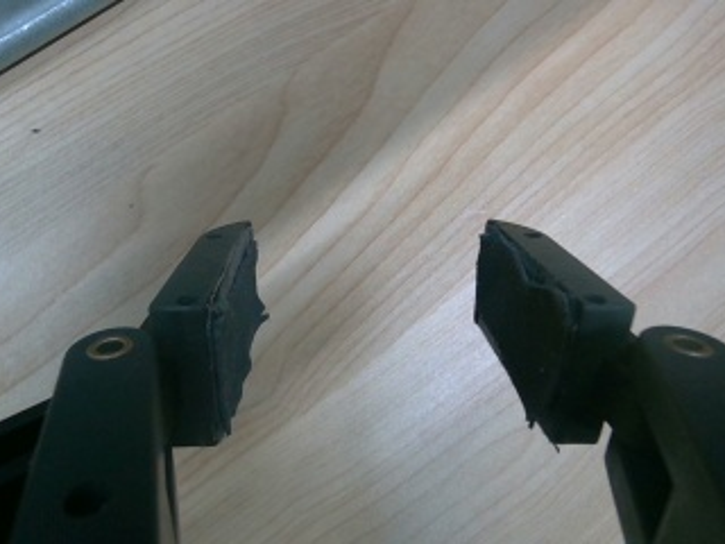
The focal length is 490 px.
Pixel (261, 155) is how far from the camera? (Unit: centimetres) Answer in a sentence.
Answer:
Pixel (261, 155) sits about 14.8 cm away.
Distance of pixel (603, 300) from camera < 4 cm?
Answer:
No.
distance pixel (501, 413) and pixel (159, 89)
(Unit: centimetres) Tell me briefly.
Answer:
Just about 14.3 cm.
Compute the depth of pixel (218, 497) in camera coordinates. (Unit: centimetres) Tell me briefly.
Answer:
Depth: 13.8 cm.
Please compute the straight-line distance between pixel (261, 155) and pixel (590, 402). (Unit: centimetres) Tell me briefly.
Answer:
Straight line: 11.0 cm.
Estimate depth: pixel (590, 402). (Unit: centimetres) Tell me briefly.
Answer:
Close to 8.2 cm.
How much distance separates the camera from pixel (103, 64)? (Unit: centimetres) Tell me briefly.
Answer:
14.2 cm.
